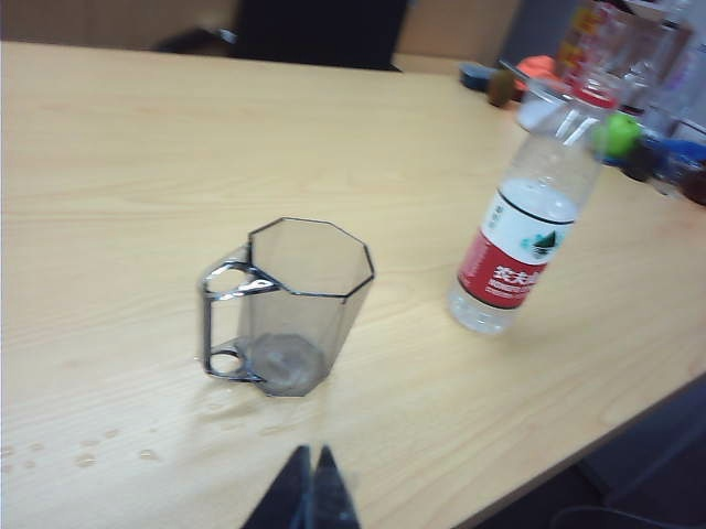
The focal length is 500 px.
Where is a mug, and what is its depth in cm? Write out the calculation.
Position in the image: (310, 272)
Endpoints: (241, 380), (313, 220)
Span in pixels = √((313 - 241)² + (380 - 220)²) = 175 px
Real span ≈ 11.9 cm
Depth = focal length · real span / span in pixels = 500 · 11.9 / 175 = 34.0 cm
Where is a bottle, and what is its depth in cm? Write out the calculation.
Position in the image: (545, 187)
Endpoints: (500, 183), (572, 224)
Span in pixels = √((572 - 500)² + (224 - 183)²) = 83 px
Real span ≈ 6.5 cm
Depth = focal length · real span / span in pixels = 500 · 6.5 / 83 = 39.2 cm
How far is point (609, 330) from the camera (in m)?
0.512
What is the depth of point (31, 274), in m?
0.382
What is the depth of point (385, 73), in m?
1.076
